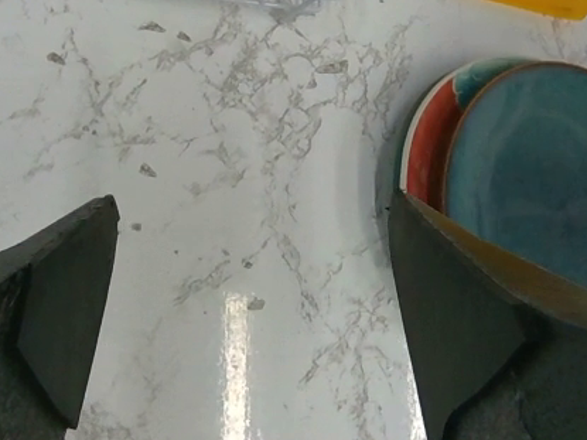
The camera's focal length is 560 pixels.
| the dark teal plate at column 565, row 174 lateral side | right |
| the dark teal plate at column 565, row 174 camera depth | 15.7 in |
